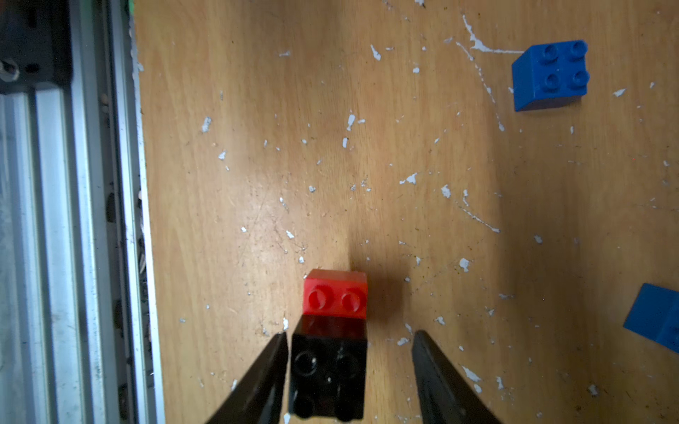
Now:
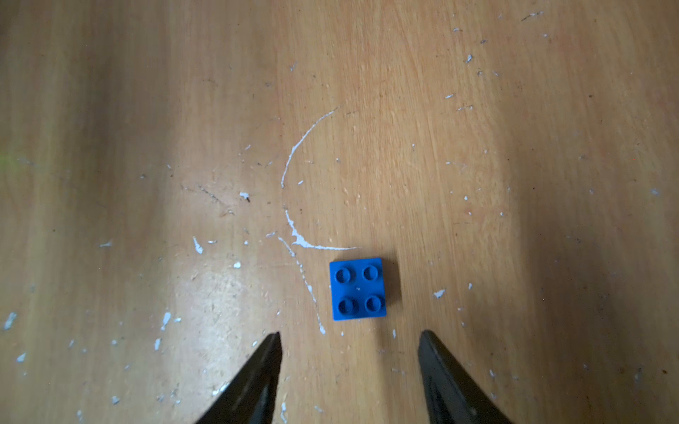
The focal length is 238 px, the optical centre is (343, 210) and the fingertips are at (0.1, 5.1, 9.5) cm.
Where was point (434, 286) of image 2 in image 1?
[615, 86]
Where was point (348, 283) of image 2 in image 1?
[551, 63]
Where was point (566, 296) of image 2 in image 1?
out of view
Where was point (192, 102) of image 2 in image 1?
out of view
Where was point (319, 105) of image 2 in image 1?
out of view
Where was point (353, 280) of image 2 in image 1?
[556, 61]
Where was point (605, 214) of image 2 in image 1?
out of view
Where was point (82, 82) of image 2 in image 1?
out of view
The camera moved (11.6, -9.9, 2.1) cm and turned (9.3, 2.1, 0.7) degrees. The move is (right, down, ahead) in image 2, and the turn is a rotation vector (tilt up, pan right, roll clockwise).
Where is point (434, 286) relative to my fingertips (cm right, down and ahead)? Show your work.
In image 1: (615, 86)
Lens distortion: small, but non-square pixels can throw off triangulation
Depth ≈ 15.6 cm
Right of the camera ≈ 6.0 cm
Down from the camera ≈ 4.7 cm
Offset = (right, down, depth) − fingertips = (6.0, 4.7, 15.6) − (0.1, 5.1, 9.5) = (5.9, -0.4, 6.1) cm
Between the fingers? no
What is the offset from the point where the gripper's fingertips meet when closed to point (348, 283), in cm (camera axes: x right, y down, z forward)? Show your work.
In image 1: (551, 63)
Lens distortion: small
Corrected for the turn = (551, 63) rotated by (-9.3, -2.1, -0.7) degrees = (519, 113)
Parallax in x = 519 − 348 = 171 px
Pixels from centre = 519 − 343 = 176 px
Depth = (focal length × move right − pixels from centre × move ahead) / parallax = (238 × 11.6 − 176 × 2.1) / 171 = (2760.8 − 369.6) / 171 = 2391.2 / 171 = 14.0 cm
Right of the camera ≈ 0.3 cm
Down from the camera ≈ 4.0 cm
Offset = (right, down, depth) − fingertips = (0.3, 4.0, 14.0) − (0.1, 5.1, 9.5) = (0.2, -1.1, 4.5) cm
Between the fingers? no
